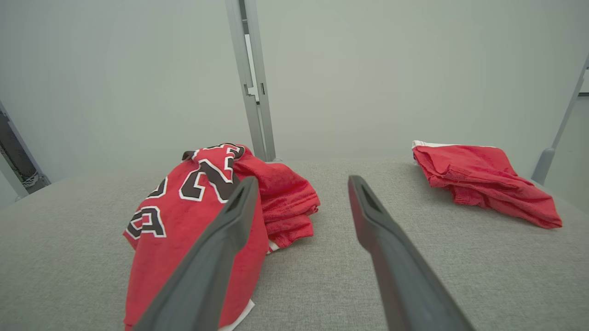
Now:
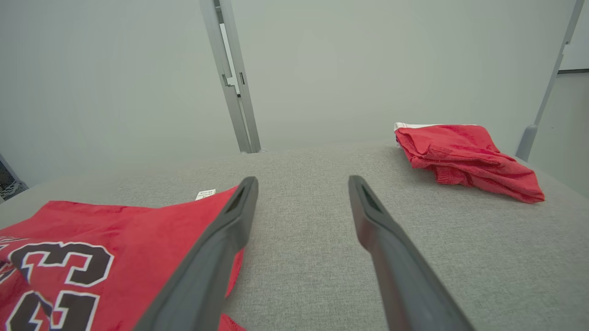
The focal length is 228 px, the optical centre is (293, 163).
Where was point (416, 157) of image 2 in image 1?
[434, 176]
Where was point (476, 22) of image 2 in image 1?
[496, 44]
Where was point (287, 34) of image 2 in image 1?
[309, 48]
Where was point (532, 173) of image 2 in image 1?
[550, 198]
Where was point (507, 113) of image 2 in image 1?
[525, 135]
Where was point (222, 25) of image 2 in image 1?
[246, 36]
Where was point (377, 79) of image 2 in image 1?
[394, 95]
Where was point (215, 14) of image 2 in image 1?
[241, 26]
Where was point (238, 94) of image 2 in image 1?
[257, 101]
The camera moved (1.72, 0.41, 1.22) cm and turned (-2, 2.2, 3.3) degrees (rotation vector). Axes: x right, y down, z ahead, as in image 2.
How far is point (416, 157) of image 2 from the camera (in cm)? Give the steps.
Match in image 1: (434, 176)
Lens distortion: small
With the camera's turn undone = (434, 176) rotated by (2, -2.2, -3.3) degrees = (422, 160)
Disparity in x = 422 − 416 = 6 px, too small to triangulate
Depth by eye ≈ 30.4 cm
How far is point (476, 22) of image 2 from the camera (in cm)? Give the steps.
Match in image 1: (496, 44)
Lens distortion: too large to triangulate
Depth by eye ≈ 60.4 cm
